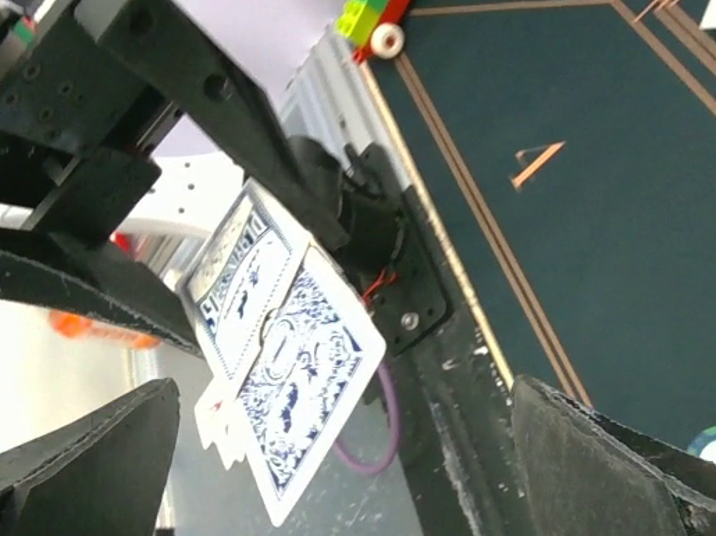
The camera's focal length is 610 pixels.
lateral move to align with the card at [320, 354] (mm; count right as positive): -5
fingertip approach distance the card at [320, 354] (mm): 25
